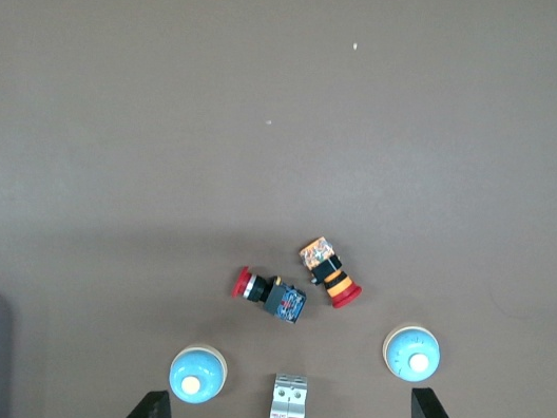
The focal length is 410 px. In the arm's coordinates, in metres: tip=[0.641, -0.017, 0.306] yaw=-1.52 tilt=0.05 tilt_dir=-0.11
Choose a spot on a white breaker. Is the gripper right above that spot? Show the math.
White breaker: pixel (288, 409)
Going straight down, the gripper lands at: (303, 280)
Offset right in the image ~ -0.018 m
Offset up in the image ~ -0.128 m
Image right, in the arm's axes = (cos(yaw), sin(yaw)) = (cos(-1.52), sin(-1.52)) = (0.051, -0.999)
Image up, in the arm's axes = (-sin(yaw), cos(yaw)) = (0.999, 0.051)
Move = offset right * image right + offset up * image up = -0.018 * (0.051, -0.999) + (-0.128) * (0.999, 0.051) = (-0.129, 0.011) m
Goal = tip + move = (0.641, -0.017) + (-0.129, 0.011) = (0.512, -0.006) m
Distance to move = sqrt((-0.129)**2 + 0.011**2) = 0.129 m
Lined up (within 0.02 m)? 0.129 >= 0.02, so no
